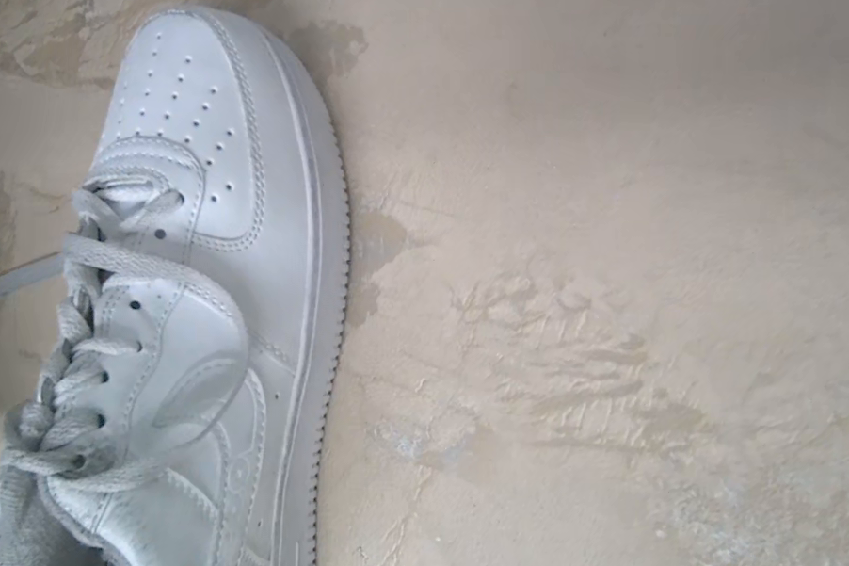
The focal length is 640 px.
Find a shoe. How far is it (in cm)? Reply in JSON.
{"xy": [161, 455], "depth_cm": 19.3}
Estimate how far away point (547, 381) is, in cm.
24.3
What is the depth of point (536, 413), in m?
0.244
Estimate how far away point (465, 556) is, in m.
0.250
